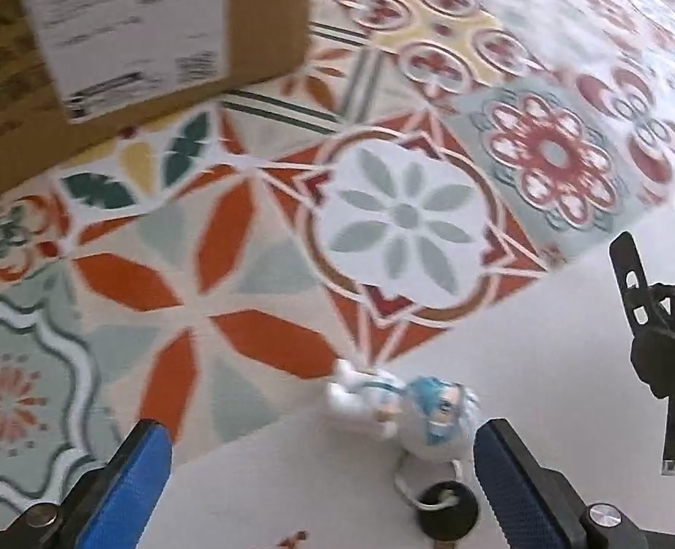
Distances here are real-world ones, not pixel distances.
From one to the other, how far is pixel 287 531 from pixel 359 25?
0.257 metres

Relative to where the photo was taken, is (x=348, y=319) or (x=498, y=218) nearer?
(x=348, y=319)

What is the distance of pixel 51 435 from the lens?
0.472ft

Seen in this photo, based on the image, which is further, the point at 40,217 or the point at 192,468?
the point at 40,217

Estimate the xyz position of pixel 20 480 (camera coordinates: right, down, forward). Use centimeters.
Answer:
(-12.9, 8.1, 13.5)

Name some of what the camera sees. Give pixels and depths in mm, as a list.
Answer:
- key (444, 528): 139 mm
- small white-and-blue figurine (400, 407): 134 mm

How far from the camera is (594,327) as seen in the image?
17.4cm

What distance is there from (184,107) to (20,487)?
0.621 feet

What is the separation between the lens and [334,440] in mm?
152

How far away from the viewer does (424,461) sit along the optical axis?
0.490 feet

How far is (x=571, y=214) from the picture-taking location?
0.638ft

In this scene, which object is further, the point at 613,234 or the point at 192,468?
the point at 613,234

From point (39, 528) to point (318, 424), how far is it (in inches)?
4.18

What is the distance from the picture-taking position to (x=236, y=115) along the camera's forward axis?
20.4 cm

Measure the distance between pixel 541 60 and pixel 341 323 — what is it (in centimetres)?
20.9

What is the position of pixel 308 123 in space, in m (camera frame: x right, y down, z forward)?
(-0.013, -0.071, 0.203)

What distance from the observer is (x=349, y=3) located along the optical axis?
0.244 m

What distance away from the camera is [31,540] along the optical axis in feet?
0.184
